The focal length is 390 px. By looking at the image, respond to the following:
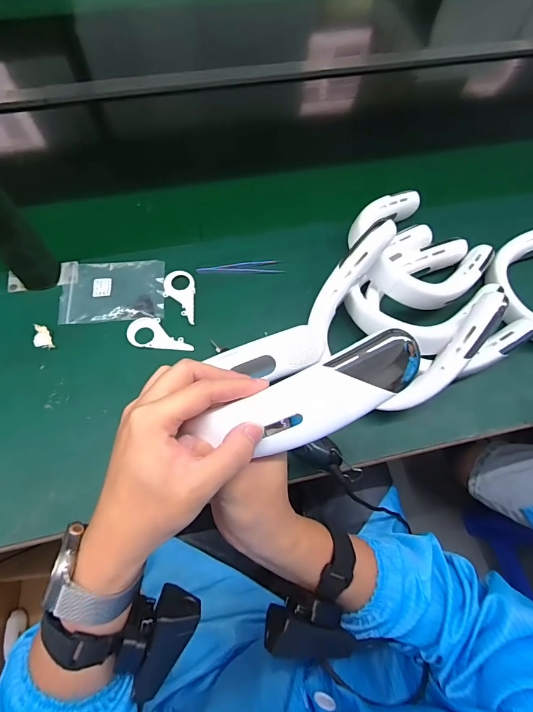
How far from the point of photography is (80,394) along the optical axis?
0.51m

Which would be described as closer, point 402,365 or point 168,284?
point 402,365

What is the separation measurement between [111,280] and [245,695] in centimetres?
53.2

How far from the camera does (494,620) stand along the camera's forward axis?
0.32m

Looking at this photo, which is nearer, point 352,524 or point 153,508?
point 153,508

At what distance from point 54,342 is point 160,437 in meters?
0.39

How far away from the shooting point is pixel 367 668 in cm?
38.6

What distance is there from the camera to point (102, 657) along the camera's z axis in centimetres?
25.3

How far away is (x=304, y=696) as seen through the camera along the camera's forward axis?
33.1cm

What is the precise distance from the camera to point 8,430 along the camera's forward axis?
0.49m

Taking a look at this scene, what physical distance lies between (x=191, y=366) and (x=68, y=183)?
64.06 inches

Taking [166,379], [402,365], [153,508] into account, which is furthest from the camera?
[402,365]

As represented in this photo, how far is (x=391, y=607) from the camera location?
32.6 centimetres

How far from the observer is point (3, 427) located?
19.28 inches

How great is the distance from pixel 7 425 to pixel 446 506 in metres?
1.21

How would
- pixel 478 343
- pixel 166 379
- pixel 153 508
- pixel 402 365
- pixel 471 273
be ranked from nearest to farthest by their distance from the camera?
1. pixel 153 508
2. pixel 166 379
3. pixel 402 365
4. pixel 478 343
5. pixel 471 273

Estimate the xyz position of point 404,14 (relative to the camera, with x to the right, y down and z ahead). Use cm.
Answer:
(67.2, -166.8, 188.7)

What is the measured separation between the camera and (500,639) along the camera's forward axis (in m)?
0.31

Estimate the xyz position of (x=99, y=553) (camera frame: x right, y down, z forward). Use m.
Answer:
(-0.104, 0.122, 0.239)

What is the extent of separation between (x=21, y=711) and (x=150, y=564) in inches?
13.89

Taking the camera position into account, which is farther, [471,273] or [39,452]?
[471,273]

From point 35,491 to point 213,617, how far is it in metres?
0.29

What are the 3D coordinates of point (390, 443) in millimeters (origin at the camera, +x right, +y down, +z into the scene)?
(165, 116, 514)
